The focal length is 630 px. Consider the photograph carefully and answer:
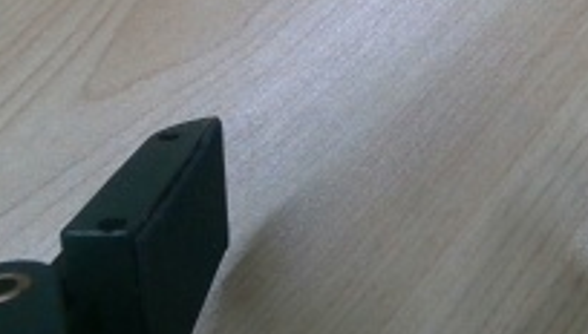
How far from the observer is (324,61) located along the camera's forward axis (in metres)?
0.126

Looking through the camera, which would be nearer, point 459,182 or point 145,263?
point 145,263

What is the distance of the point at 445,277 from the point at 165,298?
5.3cm

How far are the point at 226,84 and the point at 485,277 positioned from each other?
0.062m

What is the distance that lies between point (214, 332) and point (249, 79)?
4.9 cm

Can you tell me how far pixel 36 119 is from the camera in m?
0.128

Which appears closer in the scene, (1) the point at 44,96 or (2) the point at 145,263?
(2) the point at 145,263

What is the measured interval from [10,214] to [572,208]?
10.3 centimetres

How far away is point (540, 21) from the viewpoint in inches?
4.91

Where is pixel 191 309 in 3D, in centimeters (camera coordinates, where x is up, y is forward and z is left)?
(-1.8, 8.4, 1.3)

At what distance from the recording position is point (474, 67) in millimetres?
123

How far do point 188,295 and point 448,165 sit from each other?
0.184 ft

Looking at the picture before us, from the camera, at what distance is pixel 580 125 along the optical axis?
0.379 ft

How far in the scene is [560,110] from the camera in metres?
0.117

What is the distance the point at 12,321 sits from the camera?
63 mm

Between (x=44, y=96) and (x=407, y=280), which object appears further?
(x=44, y=96)

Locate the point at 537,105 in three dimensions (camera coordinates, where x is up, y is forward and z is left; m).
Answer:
(0.012, 0.118, -0.048)

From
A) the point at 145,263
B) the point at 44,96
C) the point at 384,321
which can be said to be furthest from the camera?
the point at 44,96

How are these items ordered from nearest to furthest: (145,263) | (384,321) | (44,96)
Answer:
(145,263) → (384,321) → (44,96)

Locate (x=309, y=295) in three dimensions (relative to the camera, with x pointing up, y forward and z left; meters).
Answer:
(-0.022, 0.110, -0.003)

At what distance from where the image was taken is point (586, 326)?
10.3 cm

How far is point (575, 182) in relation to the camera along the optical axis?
11.2 cm

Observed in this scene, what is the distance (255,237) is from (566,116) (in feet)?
0.209
